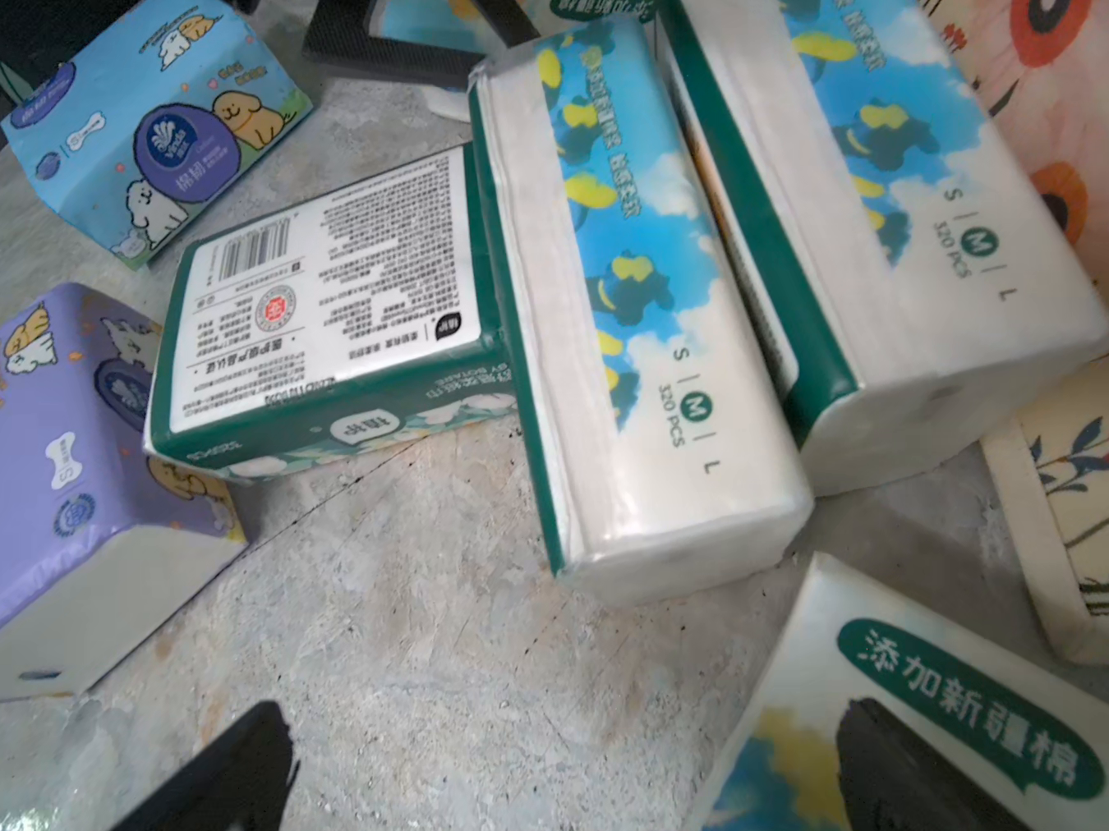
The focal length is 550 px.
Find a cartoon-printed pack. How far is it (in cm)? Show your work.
Position in the image: (150, 119)
Edge pixels: (55, 209), (250, 28)
Size in the image = √((250 - 55)² + (209 - 28)²) = 266 px
Real size ≈ 12.7 cm
Depth = focal length · real size / size in the image = 550 · 12.7 / 266 = 26.3 cm
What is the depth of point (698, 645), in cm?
17.9
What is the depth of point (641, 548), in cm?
11.1
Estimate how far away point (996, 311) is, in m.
0.107
